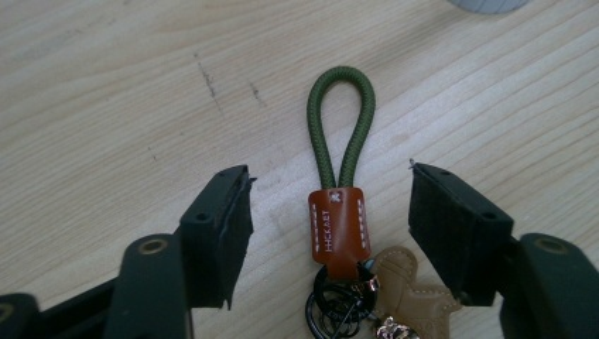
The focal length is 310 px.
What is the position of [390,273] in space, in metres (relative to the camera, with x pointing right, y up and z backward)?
(0.040, -0.045, -0.134)

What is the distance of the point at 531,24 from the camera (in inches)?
6.37

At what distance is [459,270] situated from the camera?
7.6cm

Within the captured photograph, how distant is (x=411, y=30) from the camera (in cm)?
16.6

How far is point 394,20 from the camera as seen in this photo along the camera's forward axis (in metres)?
0.167

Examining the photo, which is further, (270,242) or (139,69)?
(139,69)

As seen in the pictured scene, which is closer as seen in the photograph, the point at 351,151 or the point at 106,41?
the point at 351,151

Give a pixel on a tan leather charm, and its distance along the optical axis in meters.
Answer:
(413, 297), 0.131 meters

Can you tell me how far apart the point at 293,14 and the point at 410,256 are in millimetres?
141

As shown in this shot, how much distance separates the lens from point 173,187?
0.156m

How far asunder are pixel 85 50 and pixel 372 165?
0.576 ft

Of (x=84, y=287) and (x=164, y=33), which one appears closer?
(x=84, y=287)

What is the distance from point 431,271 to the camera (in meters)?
0.140

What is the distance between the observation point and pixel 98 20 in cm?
18.0

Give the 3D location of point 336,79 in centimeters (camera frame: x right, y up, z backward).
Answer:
(1.9, 4.7, -16.1)

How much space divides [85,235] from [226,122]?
9.1cm

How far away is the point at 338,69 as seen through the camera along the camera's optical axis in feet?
0.520

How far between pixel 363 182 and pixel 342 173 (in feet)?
0.040
